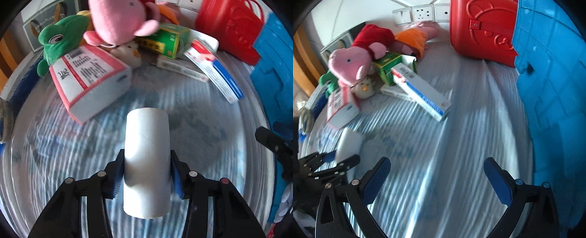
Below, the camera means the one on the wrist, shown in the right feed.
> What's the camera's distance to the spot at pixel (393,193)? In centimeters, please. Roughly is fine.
14
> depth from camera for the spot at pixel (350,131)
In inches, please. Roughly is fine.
7
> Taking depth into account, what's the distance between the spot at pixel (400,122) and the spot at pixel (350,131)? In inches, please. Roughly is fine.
4
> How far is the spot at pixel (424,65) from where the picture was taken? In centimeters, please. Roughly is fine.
27
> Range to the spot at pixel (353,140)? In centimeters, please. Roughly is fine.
16
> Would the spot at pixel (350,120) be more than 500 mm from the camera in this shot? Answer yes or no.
No.
